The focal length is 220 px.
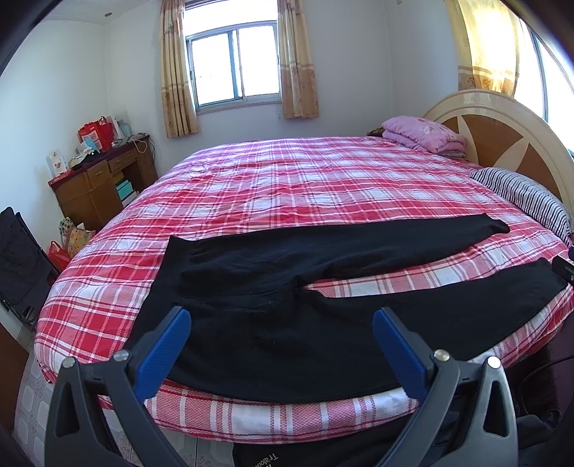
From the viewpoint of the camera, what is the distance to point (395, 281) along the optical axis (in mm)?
314

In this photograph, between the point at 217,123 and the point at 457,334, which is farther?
the point at 217,123

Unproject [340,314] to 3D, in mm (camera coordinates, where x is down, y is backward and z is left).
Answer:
(90, -269, -79)

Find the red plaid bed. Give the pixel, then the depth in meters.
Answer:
[287,186], 0.644 meters

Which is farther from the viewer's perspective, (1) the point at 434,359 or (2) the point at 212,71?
(2) the point at 212,71

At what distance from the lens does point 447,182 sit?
0.656 m

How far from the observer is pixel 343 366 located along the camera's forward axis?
0.220 m

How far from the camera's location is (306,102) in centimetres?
183.0

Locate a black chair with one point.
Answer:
(22, 266)

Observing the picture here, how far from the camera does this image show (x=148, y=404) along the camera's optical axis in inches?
7.06

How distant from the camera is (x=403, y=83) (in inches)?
60.91

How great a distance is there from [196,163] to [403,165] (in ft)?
3.307

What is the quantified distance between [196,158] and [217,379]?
4.030 feet

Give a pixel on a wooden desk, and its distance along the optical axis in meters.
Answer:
[100, 179], 1.292 meters

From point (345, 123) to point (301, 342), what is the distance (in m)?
2.373

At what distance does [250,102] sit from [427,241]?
2243 mm

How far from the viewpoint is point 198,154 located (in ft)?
4.110

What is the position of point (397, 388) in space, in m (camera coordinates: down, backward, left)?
(0.172, -0.195, -0.141)

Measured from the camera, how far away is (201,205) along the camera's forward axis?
0.589m

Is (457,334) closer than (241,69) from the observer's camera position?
Yes
